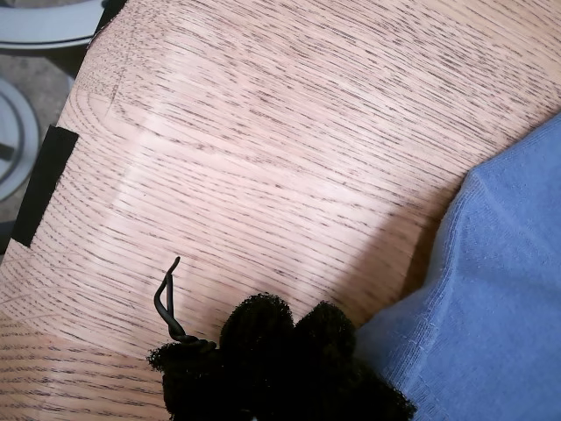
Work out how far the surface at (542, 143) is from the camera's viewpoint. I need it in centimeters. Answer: About 12.2cm
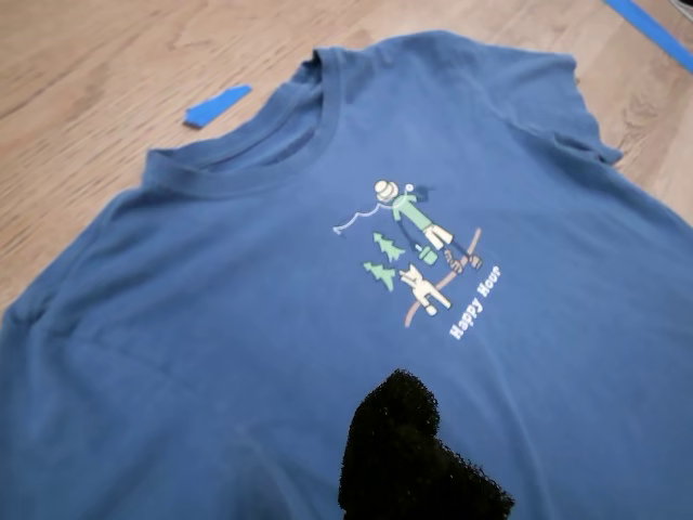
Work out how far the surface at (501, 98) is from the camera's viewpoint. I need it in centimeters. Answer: About 38.5cm
